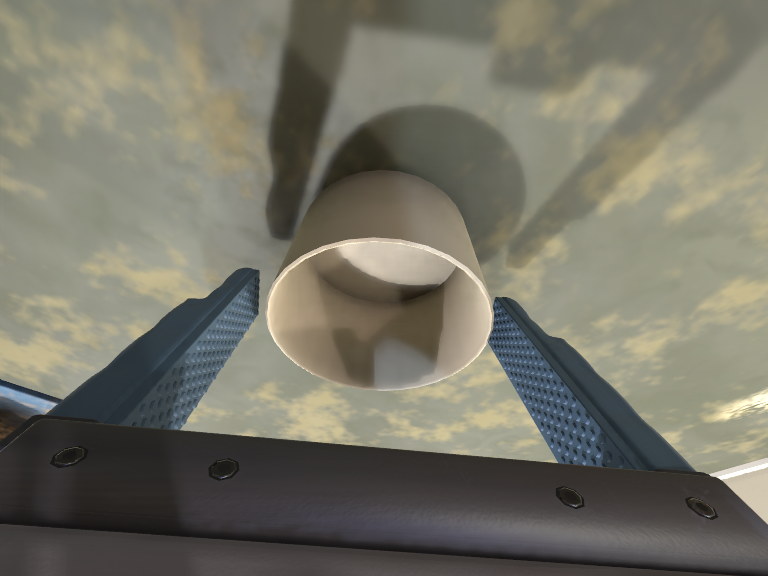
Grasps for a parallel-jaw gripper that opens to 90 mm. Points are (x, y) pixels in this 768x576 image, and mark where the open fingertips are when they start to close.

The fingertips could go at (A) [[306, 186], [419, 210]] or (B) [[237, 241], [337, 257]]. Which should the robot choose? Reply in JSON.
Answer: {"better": "B", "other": "finger_hits_object"}

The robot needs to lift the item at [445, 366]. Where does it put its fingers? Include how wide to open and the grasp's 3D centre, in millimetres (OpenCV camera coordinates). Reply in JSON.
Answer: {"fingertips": [[233, 245], [339, 275]], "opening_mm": 51, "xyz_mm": [-46, -13, 196]}

